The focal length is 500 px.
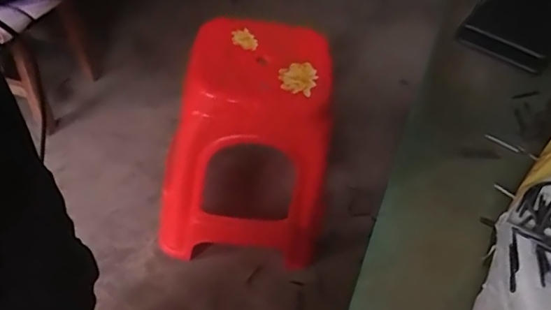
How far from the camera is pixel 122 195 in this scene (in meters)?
1.378

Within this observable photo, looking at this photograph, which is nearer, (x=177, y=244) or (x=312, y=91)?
(x=312, y=91)

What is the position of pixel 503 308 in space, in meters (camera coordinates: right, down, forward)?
(0.239, 0.161, 0.525)

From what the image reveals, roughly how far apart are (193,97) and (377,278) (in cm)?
60.3

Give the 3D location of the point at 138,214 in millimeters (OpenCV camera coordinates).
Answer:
(-363, 159, 1331)

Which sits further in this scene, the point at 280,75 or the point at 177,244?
the point at 177,244

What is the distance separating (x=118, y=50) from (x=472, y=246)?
5.729ft

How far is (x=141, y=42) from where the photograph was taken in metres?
2.033

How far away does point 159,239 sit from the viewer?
128.0cm

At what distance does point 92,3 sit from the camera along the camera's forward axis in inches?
79.54

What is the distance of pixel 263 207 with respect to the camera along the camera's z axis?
1.340 meters

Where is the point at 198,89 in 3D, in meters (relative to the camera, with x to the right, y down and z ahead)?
(-0.151, -0.130, 0.989)

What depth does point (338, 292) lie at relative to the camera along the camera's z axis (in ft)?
3.956

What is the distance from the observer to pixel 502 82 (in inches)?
35.03

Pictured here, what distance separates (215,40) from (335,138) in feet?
1.834

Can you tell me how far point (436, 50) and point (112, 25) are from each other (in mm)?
1452

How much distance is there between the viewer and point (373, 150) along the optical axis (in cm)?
141.7

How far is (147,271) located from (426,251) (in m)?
0.851

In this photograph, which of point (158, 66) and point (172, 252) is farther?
point (158, 66)

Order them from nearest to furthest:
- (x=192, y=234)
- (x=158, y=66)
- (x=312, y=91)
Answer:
(x=312, y=91)
(x=192, y=234)
(x=158, y=66)

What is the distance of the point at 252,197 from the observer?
1.354 metres

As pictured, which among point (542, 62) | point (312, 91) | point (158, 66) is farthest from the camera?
point (158, 66)

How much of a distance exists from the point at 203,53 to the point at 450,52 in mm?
496
